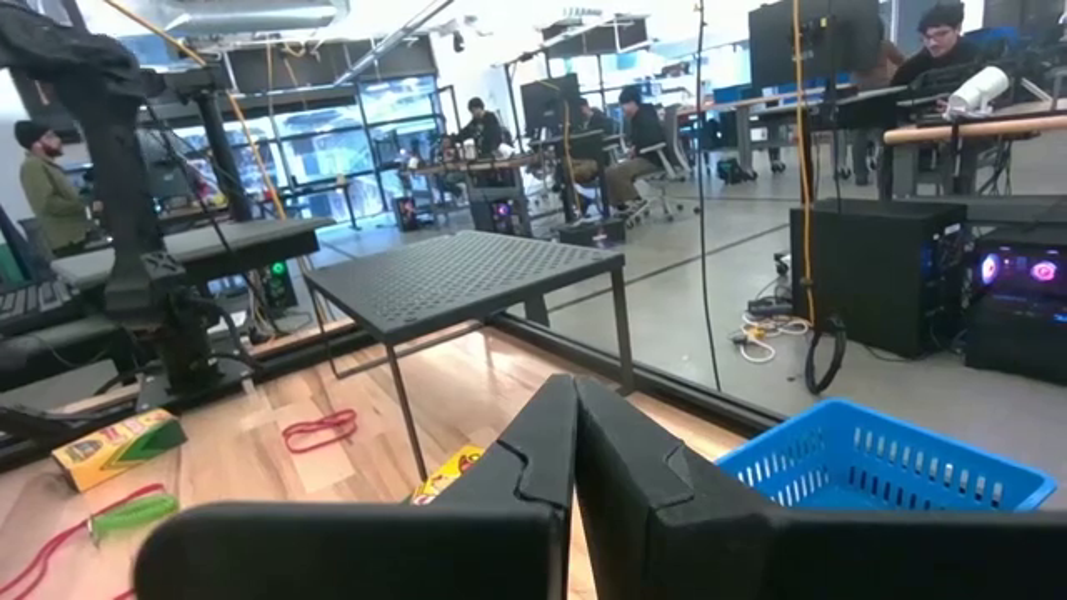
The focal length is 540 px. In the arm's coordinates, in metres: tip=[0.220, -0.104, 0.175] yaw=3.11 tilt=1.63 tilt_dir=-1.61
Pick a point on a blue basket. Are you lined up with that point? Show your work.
Blue basket: pixel (846, 459)
Where the gripper would land if lowered vertically: below the picture
Offset right in the picture ~ 0.164 m
Offset up in the picture ~ 0.196 m
Picture right, in the arm's axes = (cos(yaw), sin(yaw)) = (cos(3.11), sin(3.11)) = (-1.000, 0.032)
Picture up, in the arm's axes = (-sin(yaw), cos(yaw)) = (-0.032, -1.000)
Move = offset right * picture right + offset up * picture up = 0.164 * (-1.000, 0.032) + 0.196 * (-0.032, -1.000) = (-0.170, -0.191) m
Goal = tip + move = (0.220, -0.104) + (-0.170, -0.191) = (0.050, -0.295) m
Length of the move = sqrt((-0.170)**2 + (-0.191)**2) = 0.256 m
Lined up (within 0.02 m)? 0.256 >= 0.02, so no
